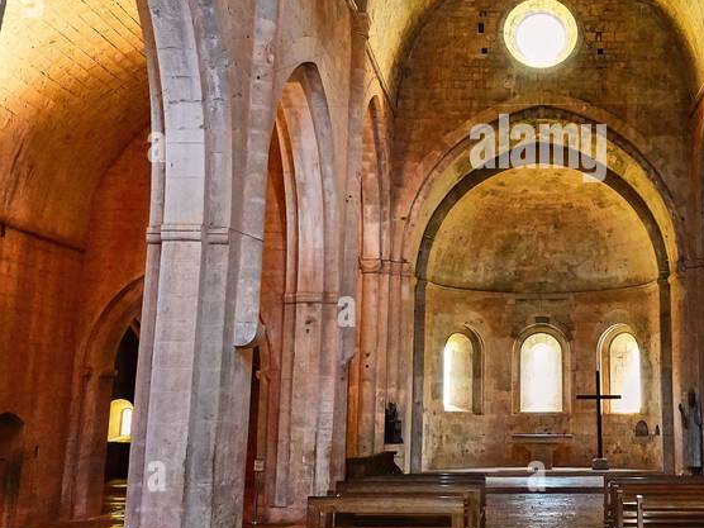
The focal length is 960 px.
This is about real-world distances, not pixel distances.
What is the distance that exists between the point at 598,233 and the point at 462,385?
6041mm

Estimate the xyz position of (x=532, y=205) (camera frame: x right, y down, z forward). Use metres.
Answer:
(5.21, -1.67, 27.19)

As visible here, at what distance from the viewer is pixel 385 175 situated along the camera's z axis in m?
20.7

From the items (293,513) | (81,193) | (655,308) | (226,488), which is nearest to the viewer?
(226,488)

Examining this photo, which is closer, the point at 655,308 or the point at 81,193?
the point at 81,193

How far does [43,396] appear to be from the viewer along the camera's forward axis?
53.7 feet

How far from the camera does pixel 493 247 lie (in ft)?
91.6

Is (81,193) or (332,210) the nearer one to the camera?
(332,210)

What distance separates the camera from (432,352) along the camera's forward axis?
88.2 ft

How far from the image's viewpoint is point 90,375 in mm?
17217

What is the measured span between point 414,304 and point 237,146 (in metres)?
14.1

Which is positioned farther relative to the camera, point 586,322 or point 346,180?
point 586,322

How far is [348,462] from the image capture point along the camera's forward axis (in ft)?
53.0

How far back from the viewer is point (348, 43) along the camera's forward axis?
601 inches

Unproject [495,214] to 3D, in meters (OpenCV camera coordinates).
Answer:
(4.17, -1.43, 27.47)

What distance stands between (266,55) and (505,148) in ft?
41.2

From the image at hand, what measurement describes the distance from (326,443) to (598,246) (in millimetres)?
15700

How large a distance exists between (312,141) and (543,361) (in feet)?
55.0

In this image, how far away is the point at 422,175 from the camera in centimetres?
2113

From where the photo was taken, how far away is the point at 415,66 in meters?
21.6

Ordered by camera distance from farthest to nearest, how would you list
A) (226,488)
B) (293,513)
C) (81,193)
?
1. (81,193)
2. (293,513)
3. (226,488)

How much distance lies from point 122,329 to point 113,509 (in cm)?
341

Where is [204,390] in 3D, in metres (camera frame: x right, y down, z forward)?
(-1.30, 1.15, 9.28)
